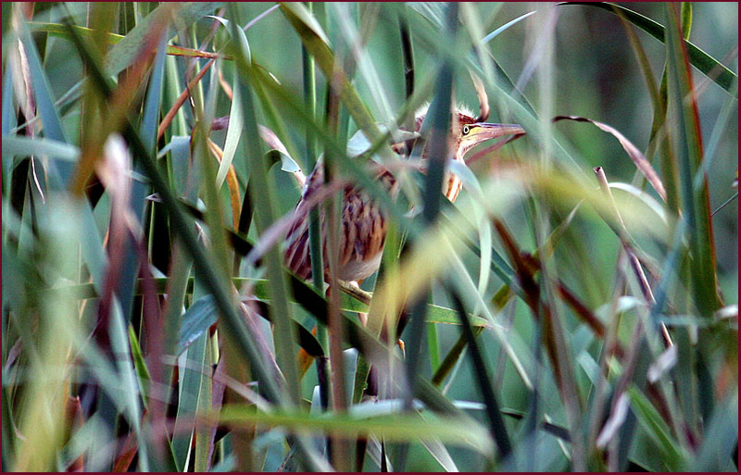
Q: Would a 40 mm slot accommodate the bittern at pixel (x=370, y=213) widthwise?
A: no
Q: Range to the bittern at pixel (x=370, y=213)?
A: Somewhere near 947 mm.
